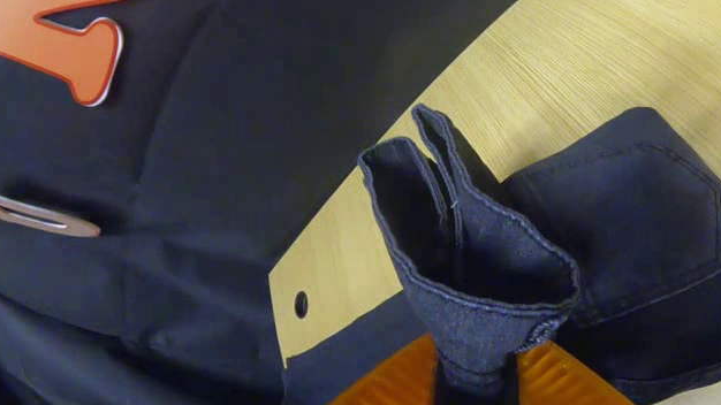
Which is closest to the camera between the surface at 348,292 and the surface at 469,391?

surface at 469,391

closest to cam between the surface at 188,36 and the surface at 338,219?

surface at 188,36

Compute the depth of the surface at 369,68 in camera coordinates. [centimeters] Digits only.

42.7

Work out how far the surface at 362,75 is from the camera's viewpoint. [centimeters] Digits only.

43.4

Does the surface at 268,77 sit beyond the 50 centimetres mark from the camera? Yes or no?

No.

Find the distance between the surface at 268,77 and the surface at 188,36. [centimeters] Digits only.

11.6

